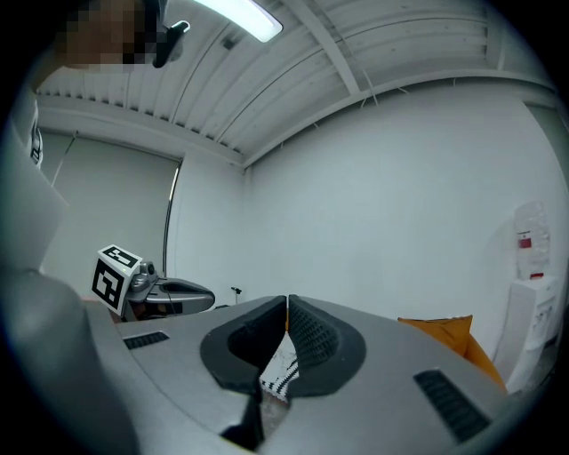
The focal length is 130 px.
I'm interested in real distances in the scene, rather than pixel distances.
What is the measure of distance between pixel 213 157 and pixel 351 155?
2182 millimetres

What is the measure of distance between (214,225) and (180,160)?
4.225 ft

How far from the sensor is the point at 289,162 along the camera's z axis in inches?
74.37

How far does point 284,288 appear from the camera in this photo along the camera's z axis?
161.6cm

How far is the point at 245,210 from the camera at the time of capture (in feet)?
7.69

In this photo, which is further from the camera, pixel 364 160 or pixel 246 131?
pixel 246 131

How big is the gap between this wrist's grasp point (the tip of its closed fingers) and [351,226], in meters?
1.30

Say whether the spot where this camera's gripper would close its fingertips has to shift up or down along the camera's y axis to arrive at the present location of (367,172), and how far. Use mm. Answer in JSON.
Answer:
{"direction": "up", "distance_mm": 600}

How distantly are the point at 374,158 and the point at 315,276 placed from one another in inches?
54.86

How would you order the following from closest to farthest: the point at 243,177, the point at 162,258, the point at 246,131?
the point at 162,258
the point at 246,131
the point at 243,177

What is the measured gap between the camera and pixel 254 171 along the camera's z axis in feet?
7.97

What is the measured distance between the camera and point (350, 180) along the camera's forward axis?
4.203 feet

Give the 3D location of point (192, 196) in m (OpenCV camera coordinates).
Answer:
(-1.376, -0.455, 1.755)

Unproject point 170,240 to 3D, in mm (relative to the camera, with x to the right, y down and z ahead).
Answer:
(-1515, 175, 1461)

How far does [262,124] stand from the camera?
176.1 centimetres

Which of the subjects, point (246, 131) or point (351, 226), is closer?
point (351, 226)

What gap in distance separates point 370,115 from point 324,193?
1.15 m

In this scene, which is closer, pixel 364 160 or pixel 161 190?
pixel 364 160

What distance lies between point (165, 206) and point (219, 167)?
3.614 feet

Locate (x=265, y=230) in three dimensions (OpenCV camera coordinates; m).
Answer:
(-0.287, 0.051, 1.987)

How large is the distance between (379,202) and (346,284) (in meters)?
0.84

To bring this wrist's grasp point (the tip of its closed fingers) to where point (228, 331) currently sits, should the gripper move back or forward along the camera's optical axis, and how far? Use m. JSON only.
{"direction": "back", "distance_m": 0.053}

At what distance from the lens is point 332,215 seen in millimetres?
1368

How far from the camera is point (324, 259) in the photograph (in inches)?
53.13

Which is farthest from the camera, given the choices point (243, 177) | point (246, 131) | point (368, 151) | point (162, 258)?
point (243, 177)

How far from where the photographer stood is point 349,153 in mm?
1309

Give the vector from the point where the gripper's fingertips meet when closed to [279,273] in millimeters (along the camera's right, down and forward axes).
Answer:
(-58, 551, 1596)
